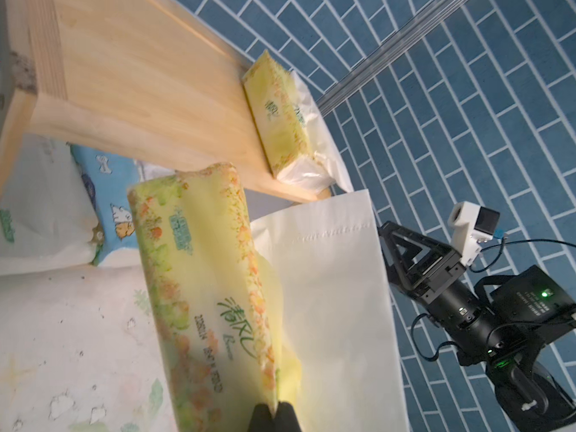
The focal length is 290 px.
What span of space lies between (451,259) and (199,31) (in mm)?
356

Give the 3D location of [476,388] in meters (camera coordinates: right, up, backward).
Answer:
(0.418, -0.359, -0.628)

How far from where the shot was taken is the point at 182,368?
0.08 metres

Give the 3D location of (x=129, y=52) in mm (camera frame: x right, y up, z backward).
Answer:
(-115, 109, -211)

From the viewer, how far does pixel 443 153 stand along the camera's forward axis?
2.285ft

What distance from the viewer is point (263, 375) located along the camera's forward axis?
0.263ft

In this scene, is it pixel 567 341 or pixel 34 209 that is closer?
pixel 34 209

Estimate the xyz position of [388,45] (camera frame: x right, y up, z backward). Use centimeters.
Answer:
(24.2, 38.4, -75.5)

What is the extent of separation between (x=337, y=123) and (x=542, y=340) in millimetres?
645

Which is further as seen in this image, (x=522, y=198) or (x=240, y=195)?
(x=522, y=198)

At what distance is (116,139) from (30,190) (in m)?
0.14

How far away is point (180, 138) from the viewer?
0.711ft

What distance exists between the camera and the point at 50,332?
10.63 inches

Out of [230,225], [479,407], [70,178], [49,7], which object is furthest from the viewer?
[479,407]

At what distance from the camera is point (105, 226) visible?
285 mm

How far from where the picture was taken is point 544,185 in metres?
0.60

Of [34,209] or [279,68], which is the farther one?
[279,68]

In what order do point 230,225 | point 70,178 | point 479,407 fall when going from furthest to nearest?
1. point 479,407
2. point 70,178
3. point 230,225

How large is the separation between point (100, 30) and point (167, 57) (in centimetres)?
5.3

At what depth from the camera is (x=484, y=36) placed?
0.67m

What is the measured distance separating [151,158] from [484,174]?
692 mm

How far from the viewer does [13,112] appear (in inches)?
5.16

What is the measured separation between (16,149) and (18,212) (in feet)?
0.39
